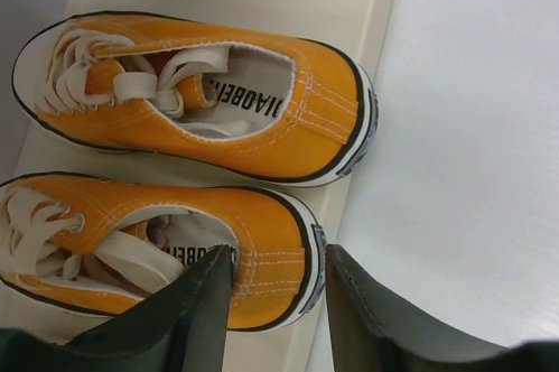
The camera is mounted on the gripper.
Operator: Estimate the distance between the fingertips and the orange shoe at (235,105). (in millimeters)
Robot: 101
